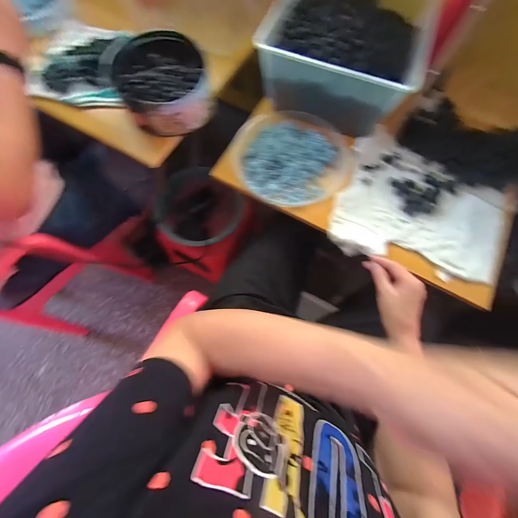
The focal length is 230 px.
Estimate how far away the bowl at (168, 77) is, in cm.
47.2
